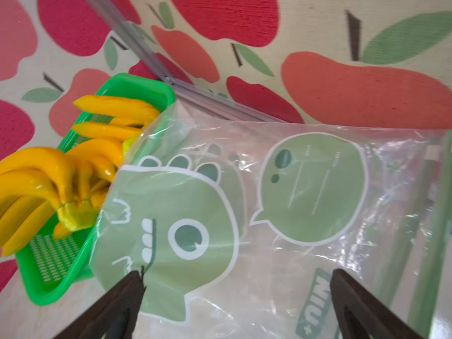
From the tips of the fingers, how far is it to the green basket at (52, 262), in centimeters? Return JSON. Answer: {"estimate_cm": 44.2}
